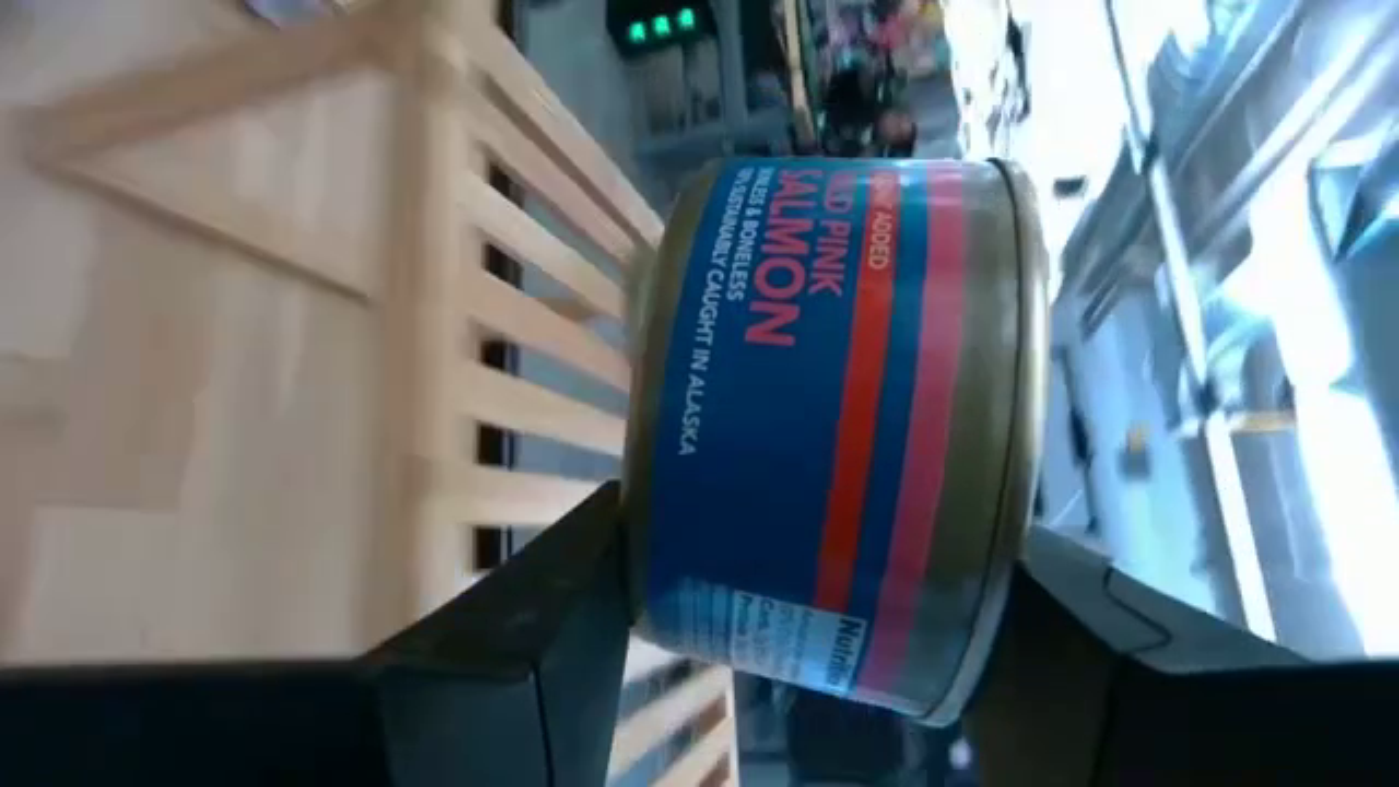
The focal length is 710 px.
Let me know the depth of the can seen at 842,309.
0.081 m
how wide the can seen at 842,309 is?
0.046 m
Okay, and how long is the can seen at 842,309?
0.070 m
